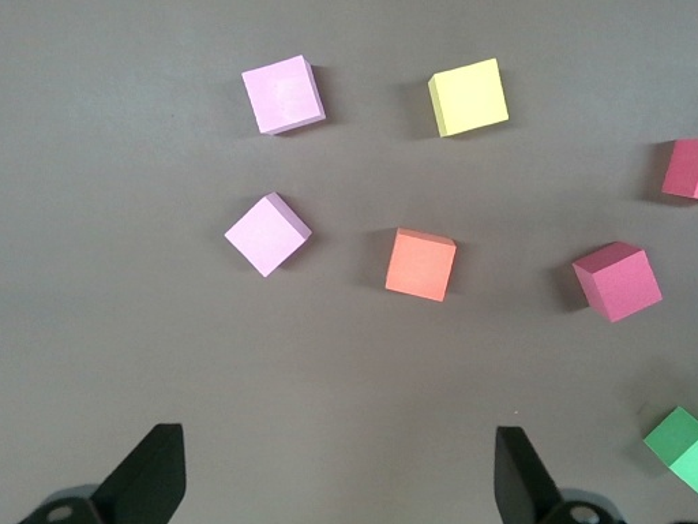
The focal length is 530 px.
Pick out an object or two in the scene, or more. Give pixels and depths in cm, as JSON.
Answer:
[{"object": "orange block", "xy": [421, 264], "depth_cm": 54.6}]

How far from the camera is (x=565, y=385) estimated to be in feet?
2.08

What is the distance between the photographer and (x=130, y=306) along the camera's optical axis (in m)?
0.64

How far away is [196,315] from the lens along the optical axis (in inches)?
25.03

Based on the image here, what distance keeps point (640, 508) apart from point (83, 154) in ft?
2.64

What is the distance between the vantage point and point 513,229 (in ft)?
1.96

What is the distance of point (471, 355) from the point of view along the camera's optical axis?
0.63m

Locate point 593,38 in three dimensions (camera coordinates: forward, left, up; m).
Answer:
(0.551, -0.263, 0.240)

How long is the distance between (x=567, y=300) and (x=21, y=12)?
0.69 meters

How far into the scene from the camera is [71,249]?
2.052 ft

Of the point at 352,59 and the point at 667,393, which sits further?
the point at 667,393

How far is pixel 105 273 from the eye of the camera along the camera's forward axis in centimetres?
63.0

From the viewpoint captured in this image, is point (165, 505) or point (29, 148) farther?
point (29, 148)

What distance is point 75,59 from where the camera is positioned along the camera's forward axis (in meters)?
0.58

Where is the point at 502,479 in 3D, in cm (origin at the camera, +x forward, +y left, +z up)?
(14.2, -4.2, -5.9)

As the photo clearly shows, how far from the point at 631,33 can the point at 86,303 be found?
68.8cm

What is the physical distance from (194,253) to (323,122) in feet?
0.69

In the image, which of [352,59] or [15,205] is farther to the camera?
[15,205]
